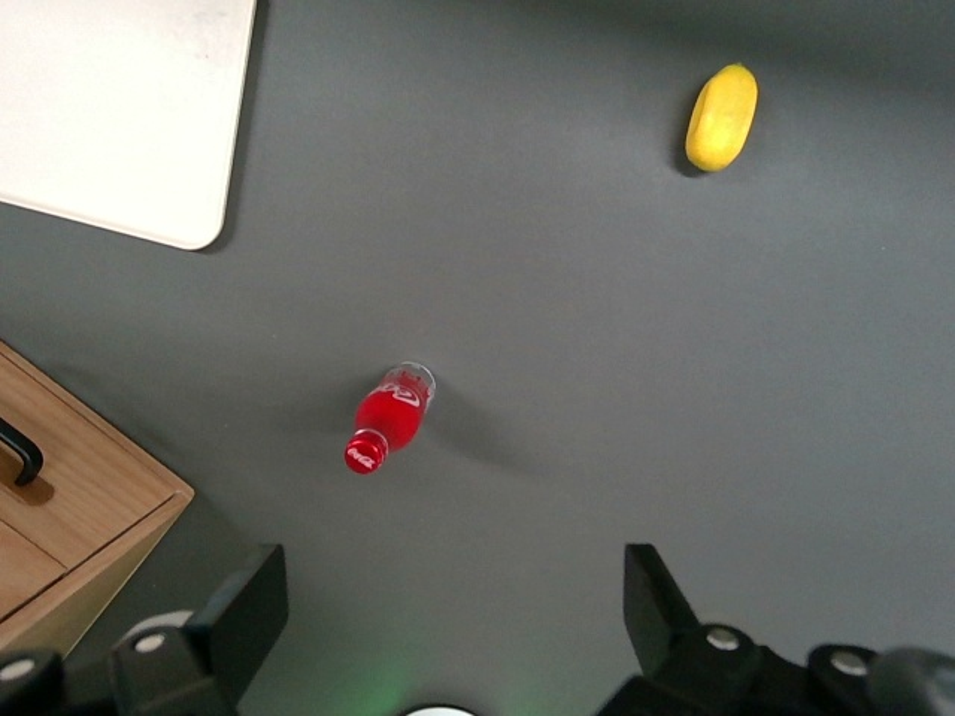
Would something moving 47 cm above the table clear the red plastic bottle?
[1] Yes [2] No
[1] Yes
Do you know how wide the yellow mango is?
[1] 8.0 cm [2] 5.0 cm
[2] 5.0 cm
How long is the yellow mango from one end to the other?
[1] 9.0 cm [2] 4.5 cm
[1] 9.0 cm
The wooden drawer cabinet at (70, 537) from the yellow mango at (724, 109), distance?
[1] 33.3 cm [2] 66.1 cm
[2] 66.1 cm
